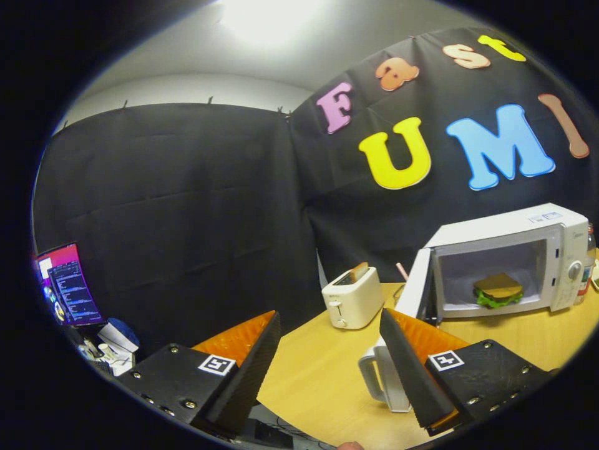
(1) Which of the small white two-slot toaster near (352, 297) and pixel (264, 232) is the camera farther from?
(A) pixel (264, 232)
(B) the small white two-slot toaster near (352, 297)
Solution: (A) pixel (264, 232)
